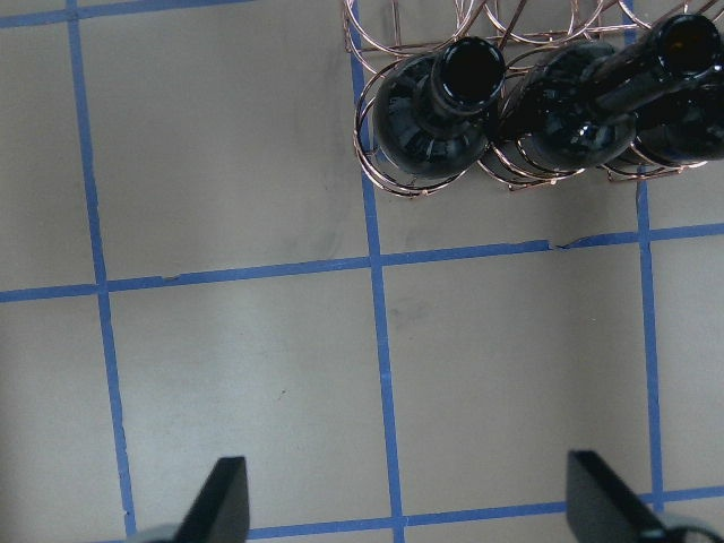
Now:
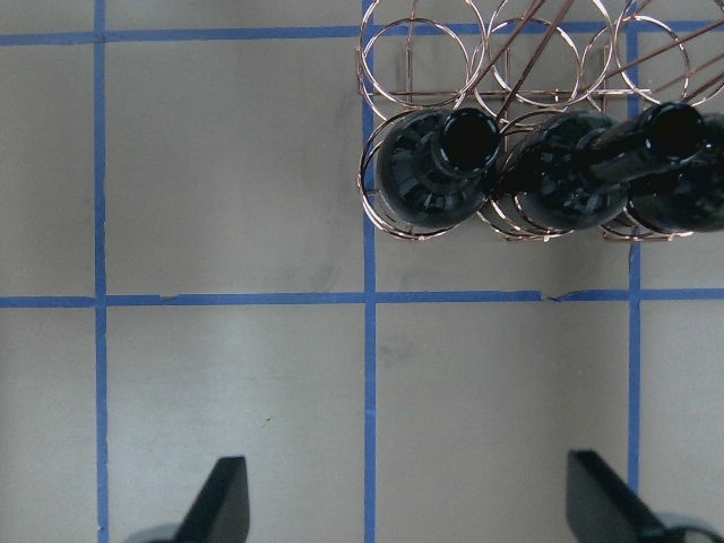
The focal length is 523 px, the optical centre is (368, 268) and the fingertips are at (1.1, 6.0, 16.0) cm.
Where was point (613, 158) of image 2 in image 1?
[618, 86]
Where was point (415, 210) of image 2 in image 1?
[418, 160]
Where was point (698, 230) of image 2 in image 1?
[709, 159]
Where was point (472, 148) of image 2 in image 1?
[476, 80]
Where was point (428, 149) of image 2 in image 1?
[427, 92]
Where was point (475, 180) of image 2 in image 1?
[477, 122]
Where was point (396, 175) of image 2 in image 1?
[395, 126]
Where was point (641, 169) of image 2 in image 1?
[654, 89]
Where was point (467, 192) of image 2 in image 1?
[470, 137]
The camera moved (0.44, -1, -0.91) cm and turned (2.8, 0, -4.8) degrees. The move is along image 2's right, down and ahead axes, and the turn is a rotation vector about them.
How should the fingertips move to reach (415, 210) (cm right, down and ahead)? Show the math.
In image 1: (418, 160)
Lens distortion: small, but the parallax is too slight for a reliable depth
Depth ≈ 30.2 cm
Right of the camera = (x - centre x) * depth / focal length = (415 - 368) * 30.2 / 523 = 2.7 cm
Down from the camera = (y - centre y) * depth / focal length = (210 - 268) * 30.2 / 523 = -3.3 cm
From the fingertips = (right, down, depth) - fingertips = (2.7, -3.3, 30.2) - (1.1, 6.0, 16.0) = (1.6, -9.3, 14.2) cm
Between the fingers? no
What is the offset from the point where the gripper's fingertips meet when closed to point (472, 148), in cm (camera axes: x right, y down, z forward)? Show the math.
In image 1: (476, 80)
Lens distortion: small
With the camera's turn undone = (476, 80) rotated by (-2.8, 0, 4.8) degrees = (488, 118)
Disparity in y = 118 - 148 = -30 px
Pixels from centre = 118 - 268 = -150 px
Depth = (focal length * move down - pixels from centre * move ahead) / disparity = (523 * (-1) - (-150) * (-0.91)) / (-30) = (-523 - 136.5) / (-30) = -659.5 / (-30) = 22.0 cm
Right of the camera = (x - centre x) * depth / focal length = (472 - 368) * 22.0 / 523 = 4.4 cm
Down from the camera = (y - centre y) * depth / focal length = (148 - 268) * 22.0 / 523 = -5.0 cm
From the fingertips = (right, down, depth) - fingertips = (4.4, -5.0, 22.0) - (1.1, 6.0, 16.0) = (3.3, -11.0, 6.0) cm
Between the fingers? no
